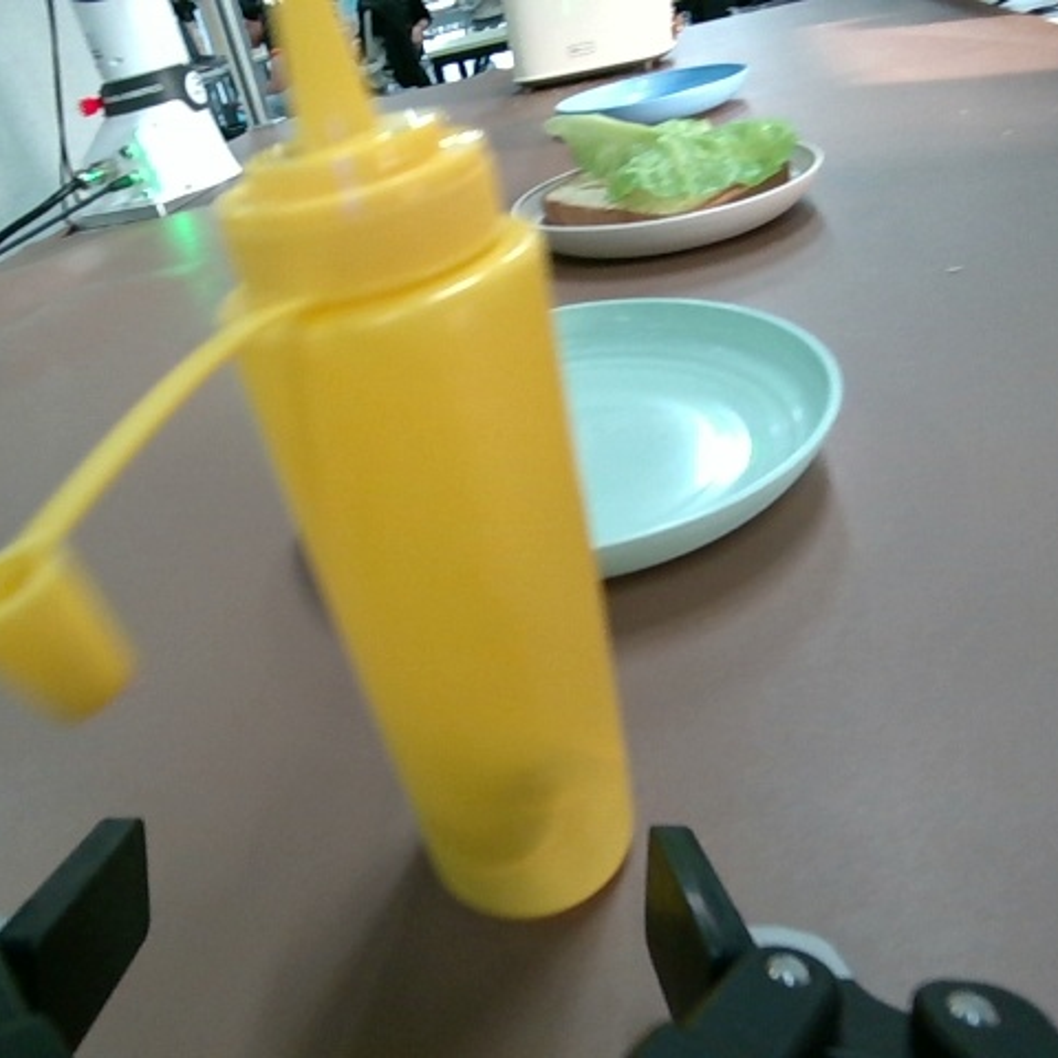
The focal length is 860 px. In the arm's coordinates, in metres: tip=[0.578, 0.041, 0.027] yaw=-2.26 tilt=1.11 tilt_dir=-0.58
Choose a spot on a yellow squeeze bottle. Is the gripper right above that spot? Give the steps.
Yellow squeeze bottle: at (424, 552)
Where the gripper would land: (446, 935)
Gap right in the image ≈ 0.022 m (measured parallel to the ground, though from here the point appears left of the landing spot)
Gap up in the image ≈ -0.001 m
Image right, in the arm's axes = (cos(yaw), sin(yaw)) = (cos(-2.26), sin(-2.26)) = (-0.636, -0.772)
Image up, in the arm's axes = (-sin(yaw), cos(yaw)) = (0.772, -0.636)
Move = gap right · image right + gap up · image up = 0.022 · (-0.636, -0.772) + (-0.001) · (0.772, -0.636) = (-0.015, -0.016) m
Goal = tip + move = (0.578, 0.041) + (-0.015, -0.016) = (0.563, 0.025) m
Length of the move = √((-0.015)² + (-0.016)²) = 0.022 m
Lined up (within 0.02 m)? 0.022 ≥ 0.02, so no
